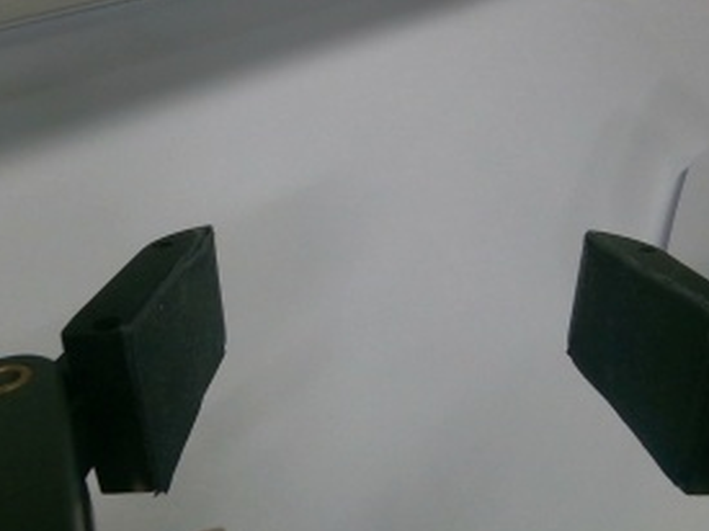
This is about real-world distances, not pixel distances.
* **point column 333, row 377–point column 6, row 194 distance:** 113 millimeters
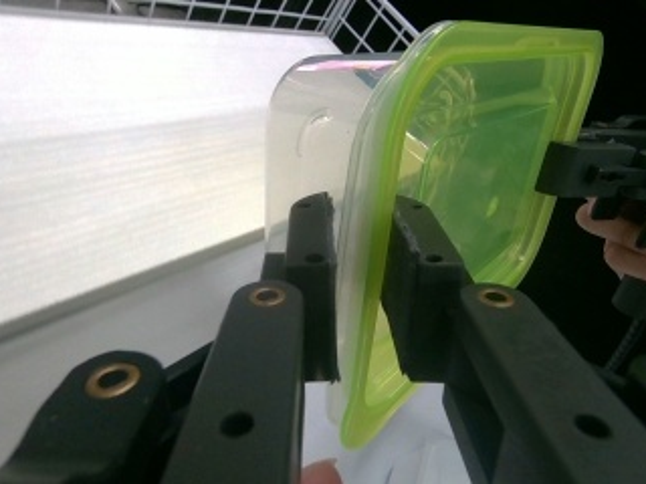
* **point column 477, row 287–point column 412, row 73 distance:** 48 millimeters
